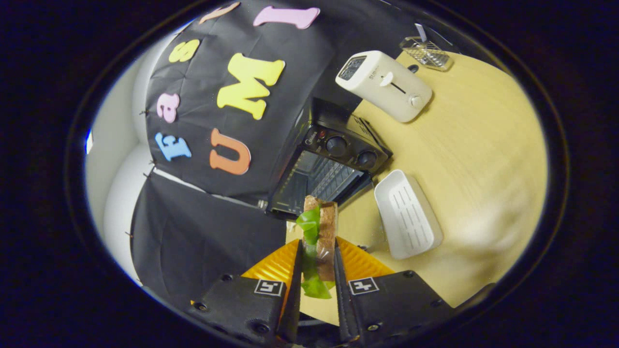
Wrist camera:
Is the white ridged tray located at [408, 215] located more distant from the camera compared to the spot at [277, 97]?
no
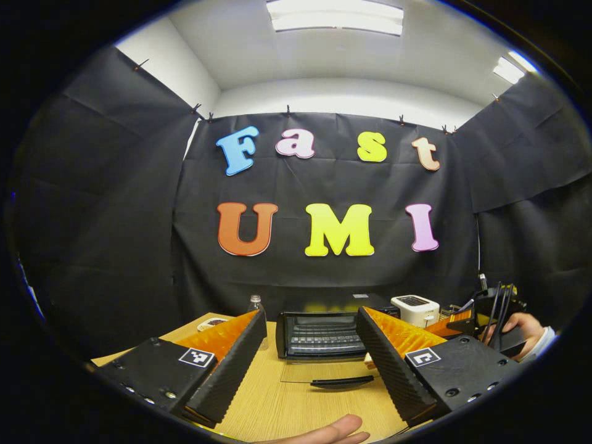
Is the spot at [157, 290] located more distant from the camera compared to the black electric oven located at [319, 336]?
yes
